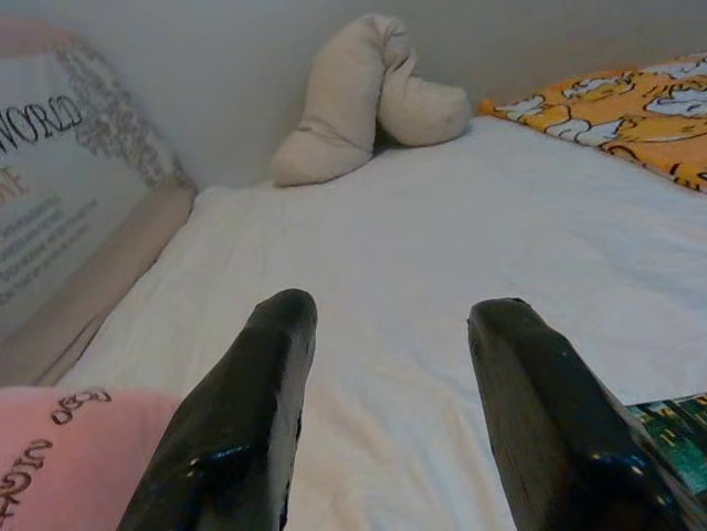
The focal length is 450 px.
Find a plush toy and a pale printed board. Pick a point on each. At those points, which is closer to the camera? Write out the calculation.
Plush toy: at (365, 94), depth ~ 98.3 cm
Pale printed board: at (66, 220), depth ~ 71.7 cm
Comparison: 71.7 < 98.3
Closer to the camera: pale printed board
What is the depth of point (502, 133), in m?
0.96
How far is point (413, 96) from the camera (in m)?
0.98
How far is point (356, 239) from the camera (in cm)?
68.5
